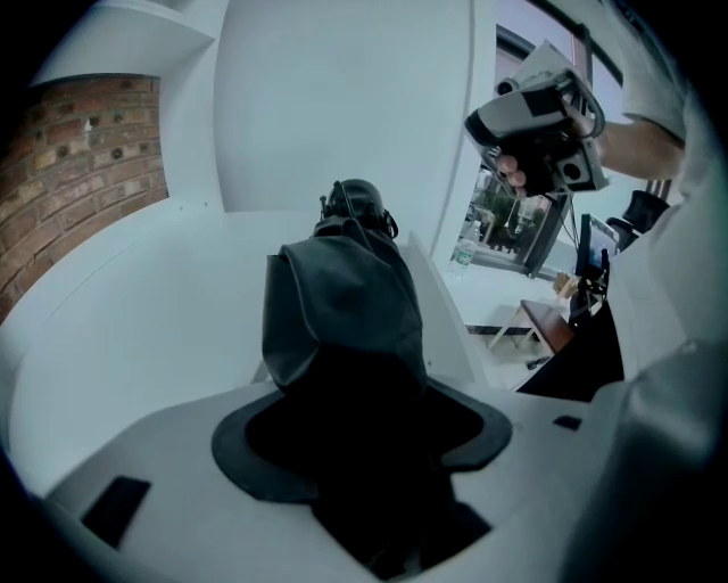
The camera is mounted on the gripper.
How far is the spot at pixel column 493, row 347 from the spot at pixel column 363, row 165?
[a] 2.503 m
[b] 0.611 m
[c] 1.236 m
Answer: [c] 1.236 m
Seen from the camera, which is farther off, the spot at pixel column 512, row 287 or the spot at pixel column 493, row 255?
[a] the spot at pixel column 512, row 287
[b] the spot at pixel column 493, row 255
Answer: [b] the spot at pixel column 493, row 255
For the spot at pixel column 363, row 165 and the spot at pixel column 410, row 263, which is farther from the camera?
[a] the spot at pixel column 363, row 165
[b] the spot at pixel column 410, row 263
Answer: [a] the spot at pixel column 363, row 165
Give me the depth of the spot at pixel column 486, row 251.
[a] 2.405 m
[b] 1.225 m
Answer: [b] 1.225 m
For this image, determine the depth of the spot at pixel column 242, row 149.
[a] 0.497 m
[b] 0.255 m
Answer: [a] 0.497 m
Please verify whether the lens is less than 0.5 m from the spot at pixel column 493, row 347.
[a] Yes
[b] No
Answer: [b] No
